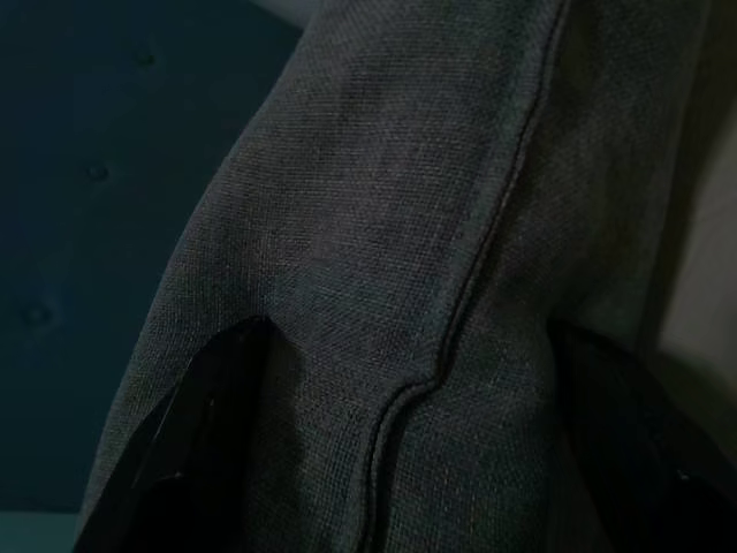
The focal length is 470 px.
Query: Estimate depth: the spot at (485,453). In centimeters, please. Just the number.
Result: 8.0
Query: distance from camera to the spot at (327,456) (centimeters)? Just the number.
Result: 8.5
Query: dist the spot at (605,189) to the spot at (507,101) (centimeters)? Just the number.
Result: 2.7
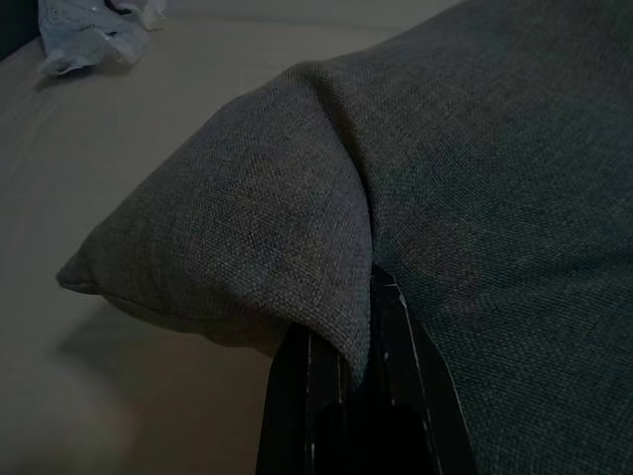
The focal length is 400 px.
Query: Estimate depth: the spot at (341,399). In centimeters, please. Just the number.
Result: 6.4
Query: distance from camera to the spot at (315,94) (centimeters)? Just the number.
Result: 11.9
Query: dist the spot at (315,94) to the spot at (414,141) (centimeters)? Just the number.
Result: 3.3
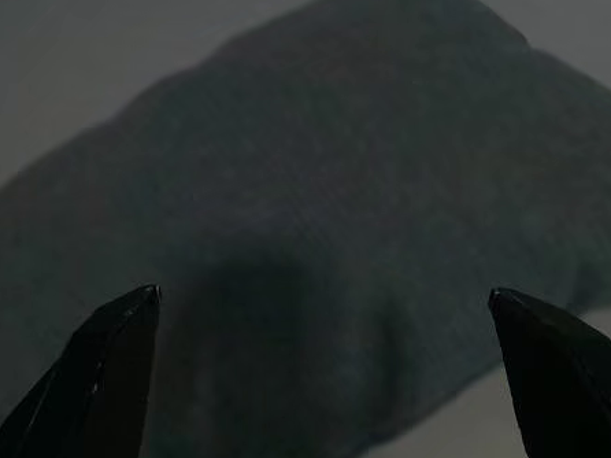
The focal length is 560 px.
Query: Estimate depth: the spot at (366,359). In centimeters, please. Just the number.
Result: 21.1
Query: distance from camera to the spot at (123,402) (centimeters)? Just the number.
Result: 8.6
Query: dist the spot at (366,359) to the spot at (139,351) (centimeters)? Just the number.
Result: 12.8
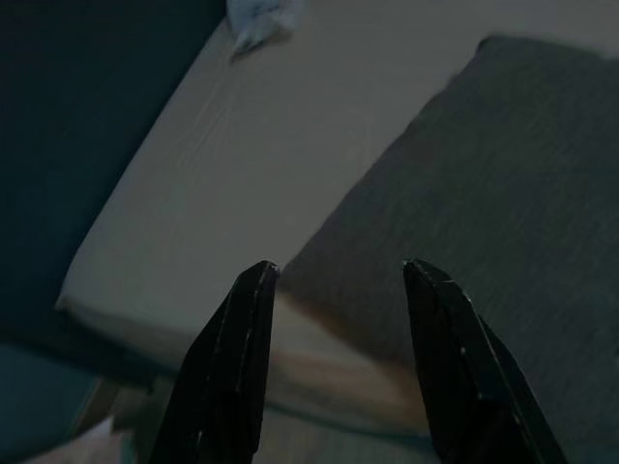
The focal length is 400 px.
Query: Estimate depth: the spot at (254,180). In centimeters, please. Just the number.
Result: 56.8
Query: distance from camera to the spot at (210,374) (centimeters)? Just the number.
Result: 7.1
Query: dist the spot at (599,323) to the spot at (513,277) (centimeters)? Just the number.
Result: 5.7
